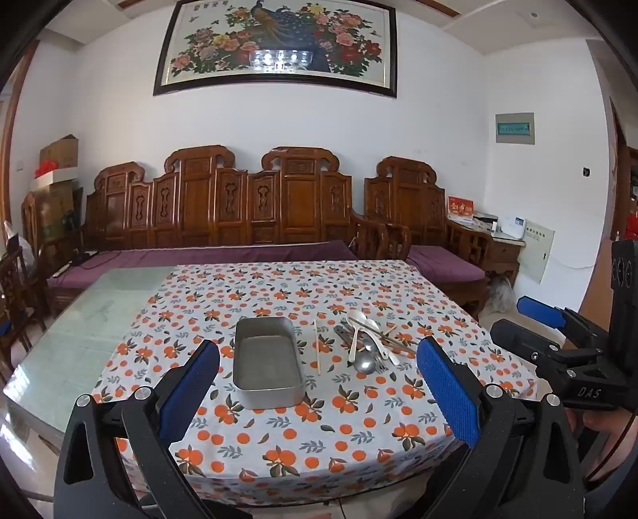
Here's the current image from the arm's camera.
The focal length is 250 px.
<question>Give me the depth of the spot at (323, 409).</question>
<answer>approx. 38 cm</answer>
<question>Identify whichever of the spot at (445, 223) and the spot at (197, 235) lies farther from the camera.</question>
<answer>the spot at (445, 223)</answer>
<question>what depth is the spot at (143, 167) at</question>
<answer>approx. 135 cm</answer>
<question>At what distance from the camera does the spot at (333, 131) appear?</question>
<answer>approx. 153 cm</answer>
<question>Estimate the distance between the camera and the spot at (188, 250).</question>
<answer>approx. 140 cm</answer>
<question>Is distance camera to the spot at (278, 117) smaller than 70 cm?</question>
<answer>no</answer>
